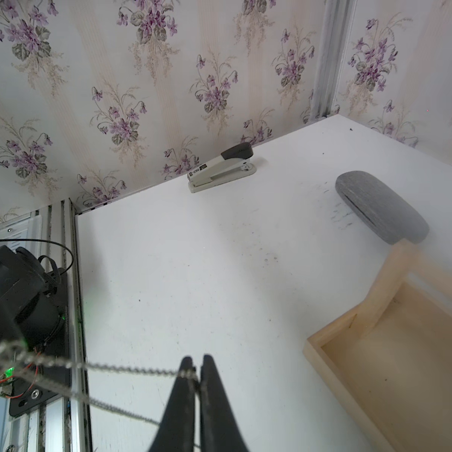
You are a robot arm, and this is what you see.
The longest visible dimension of the stapler at column 221, row 173 is 0.143 metres.
Side to side, the width of the stapler at column 221, row 173 is about 0.055 metres.
